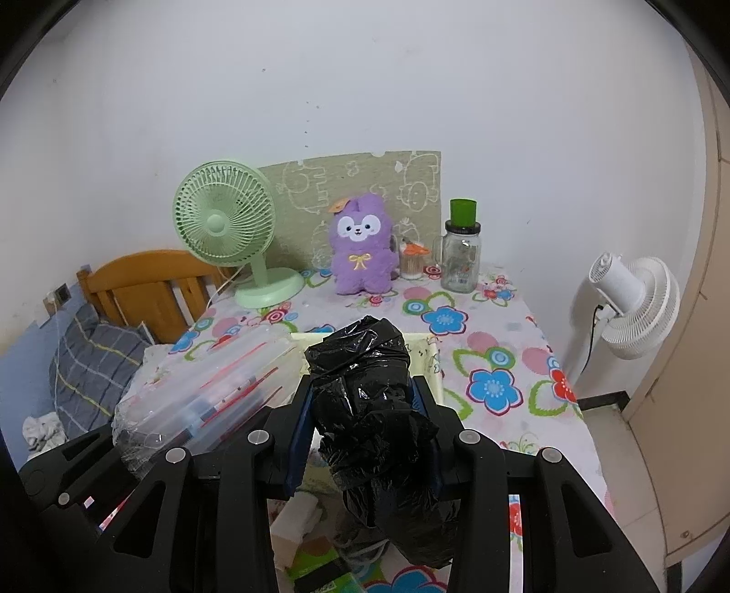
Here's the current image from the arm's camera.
[request] Which side edge of the image, left or right, would the green desk fan reach first if pushed sideways along the shortest route out?
[A] right [B] left
[reply] B
[request] Sorting the image centre and the green desk fan by x ascending, which comes first, the object or the centre?
[A] the centre [B] the object
[reply] B
